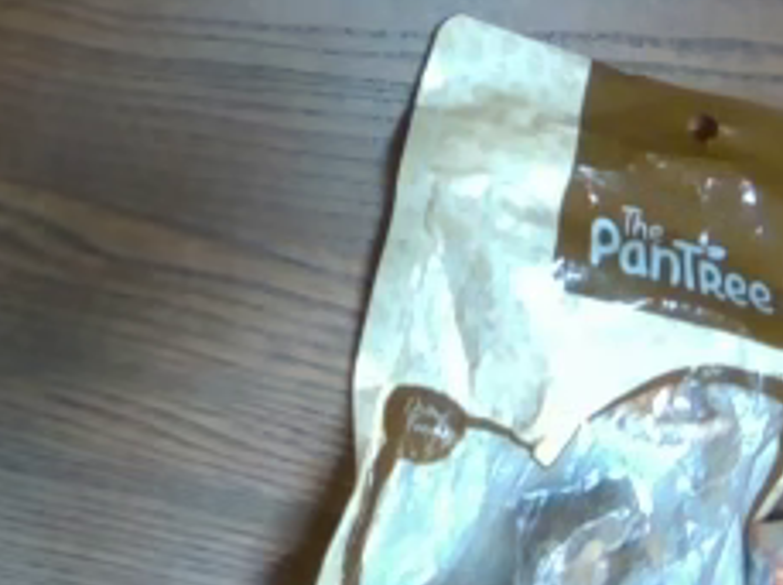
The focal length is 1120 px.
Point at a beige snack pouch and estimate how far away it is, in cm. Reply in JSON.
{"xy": [661, 258], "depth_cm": 28.8}
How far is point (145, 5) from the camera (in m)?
0.29
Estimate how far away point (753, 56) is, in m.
0.31
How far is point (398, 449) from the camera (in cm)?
30.2
